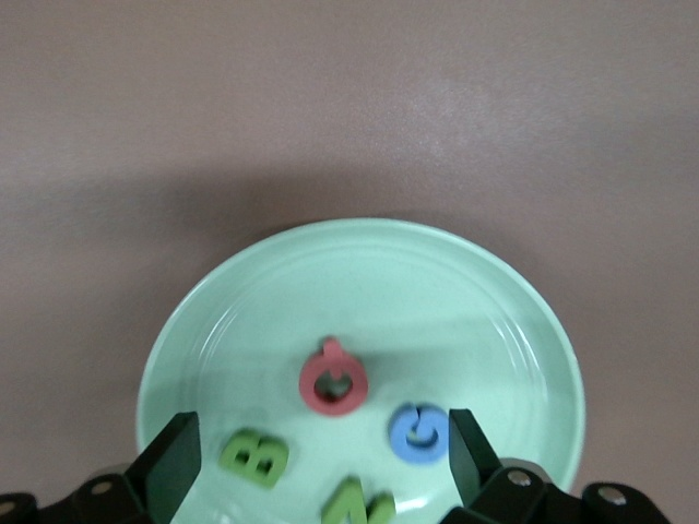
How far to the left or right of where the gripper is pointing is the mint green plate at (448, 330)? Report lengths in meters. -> 0.057 meters right.
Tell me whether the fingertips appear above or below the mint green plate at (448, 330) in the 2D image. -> Below.
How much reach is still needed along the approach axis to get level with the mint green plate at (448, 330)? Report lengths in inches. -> Roughly 1.5 inches.
